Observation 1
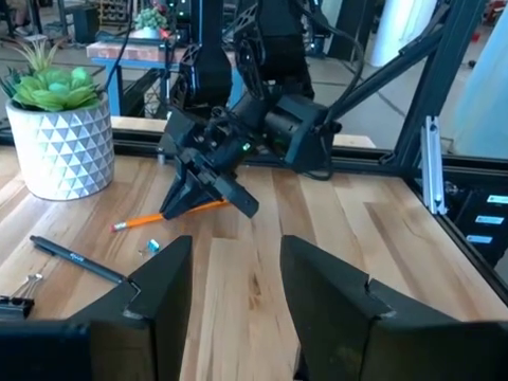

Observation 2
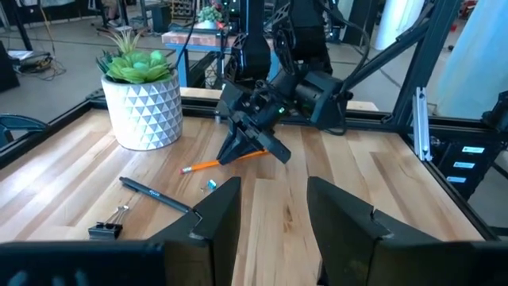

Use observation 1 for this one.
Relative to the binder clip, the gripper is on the right.
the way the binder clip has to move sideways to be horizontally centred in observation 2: right.
